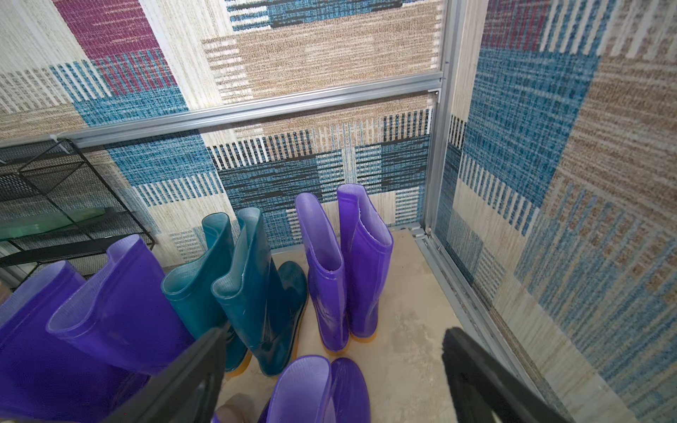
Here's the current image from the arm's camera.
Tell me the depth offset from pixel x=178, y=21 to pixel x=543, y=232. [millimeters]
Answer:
-83 mm
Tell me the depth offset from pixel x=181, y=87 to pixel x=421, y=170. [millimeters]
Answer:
181 mm
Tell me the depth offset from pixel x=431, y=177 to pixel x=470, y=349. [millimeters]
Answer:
-583 mm
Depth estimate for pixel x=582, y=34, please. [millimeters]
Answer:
257 mm
